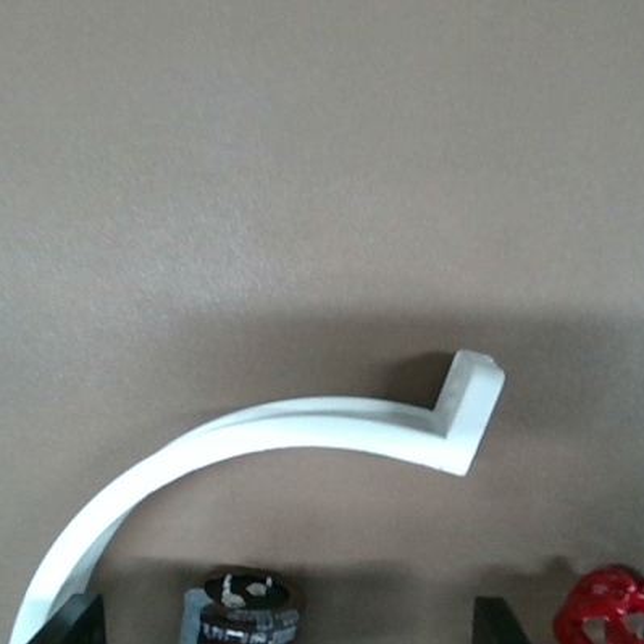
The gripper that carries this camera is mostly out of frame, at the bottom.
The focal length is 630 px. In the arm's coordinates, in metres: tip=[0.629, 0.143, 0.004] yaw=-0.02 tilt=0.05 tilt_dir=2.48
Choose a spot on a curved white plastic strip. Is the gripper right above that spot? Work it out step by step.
Curved white plastic strip: pixel (439, 439)
Spot straight below the gripper: (288, 630)
Offset right in the picture ≈ 0.038 m
Offset up in the picture ≈ 0.053 m
Picture right, in the arm's axes = (cos(yaw), sin(yaw)) = (cos(-0.02), sin(-0.02)) = (1.000, -0.020)
Picture up, in the arm's axes = (-sin(yaw), cos(yaw)) = (0.020, 1.000)
Move = offset right × picture right + offset up × picture up = 0.038 × (1.000, -0.020) + 0.053 × (0.020, 1.000) = (0.039, 0.052) m
Goal = tip + move = (0.629, 0.143) + (0.039, 0.052) = (0.668, 0.195) m
Distance to move = √(0.039² + 0.052²) = 0.065 m
Lined up (within 0.02 m)? 0.065 ≥ 0.02, so no
